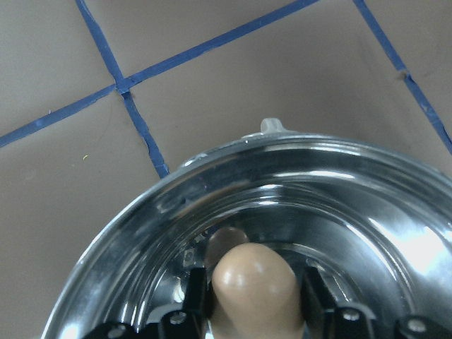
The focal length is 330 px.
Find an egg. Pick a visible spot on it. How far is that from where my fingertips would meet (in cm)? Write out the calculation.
Where the fingertips would meet: at (253, 287), depth ≈ 16.0 cm
Egg: at (256, 289), depth ≈ 13.5 cm
Forward = object depth − fingertip depth = 13.5 − 16.0 = -2.5 cm
Right of the fingertips ≈ 0.0 cm
Down from the fingertips ≈ -0.9 cm
Distance = √(forward² + right² + down²) = √((-2.5)² + 0.0² + (-0.9)²) = 2.7 cm
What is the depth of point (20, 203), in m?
0.272
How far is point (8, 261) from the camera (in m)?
0.264
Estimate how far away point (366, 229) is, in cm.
19.6
